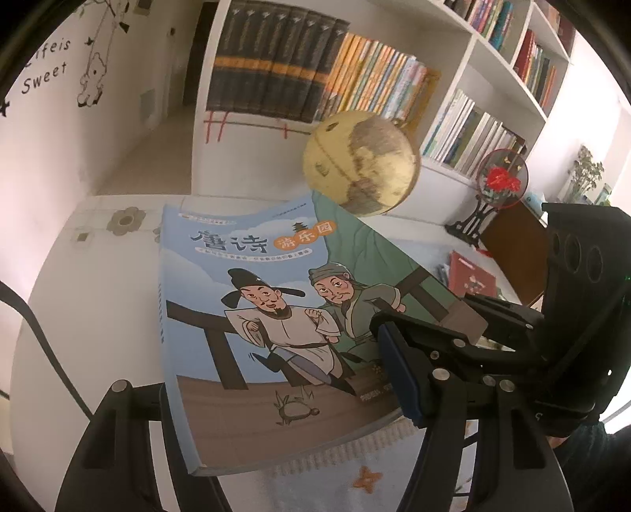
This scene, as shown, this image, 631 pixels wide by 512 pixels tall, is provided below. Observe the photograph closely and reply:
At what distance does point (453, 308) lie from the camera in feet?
0.433

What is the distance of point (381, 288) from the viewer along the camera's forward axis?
0.154m

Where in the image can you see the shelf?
(465, 54)

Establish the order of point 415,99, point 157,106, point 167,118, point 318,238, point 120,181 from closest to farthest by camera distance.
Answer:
point 318,238
point 415,99
point 120,181
point 157,106
point 167,118

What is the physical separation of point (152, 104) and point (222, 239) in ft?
10.171

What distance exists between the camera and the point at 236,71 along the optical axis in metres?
0.315

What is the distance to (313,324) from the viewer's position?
0.440ft

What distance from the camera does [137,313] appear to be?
10.71 inches

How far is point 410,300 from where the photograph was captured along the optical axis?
144 millimetres

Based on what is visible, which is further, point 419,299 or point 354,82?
point 354,82

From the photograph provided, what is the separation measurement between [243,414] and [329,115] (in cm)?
53.5

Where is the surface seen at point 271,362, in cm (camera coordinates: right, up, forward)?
(-1.9, -4.7, 10.6)

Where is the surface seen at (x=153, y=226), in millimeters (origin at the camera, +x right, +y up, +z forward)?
(-302, 69, 386)

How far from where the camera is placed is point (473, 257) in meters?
0.672

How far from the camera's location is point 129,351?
0.767 ft

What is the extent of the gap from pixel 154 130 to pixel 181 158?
1.067 metres

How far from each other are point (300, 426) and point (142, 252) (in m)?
0.395

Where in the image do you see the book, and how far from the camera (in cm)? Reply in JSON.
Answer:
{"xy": [272, 326], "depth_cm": 12.6}

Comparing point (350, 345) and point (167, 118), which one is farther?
point (167, 118)
